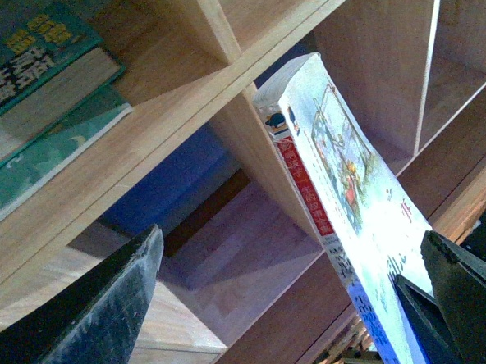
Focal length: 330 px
does the teal book near column 25, row 175 fall within 60 cm of gripper tips
(Y/N)

Y

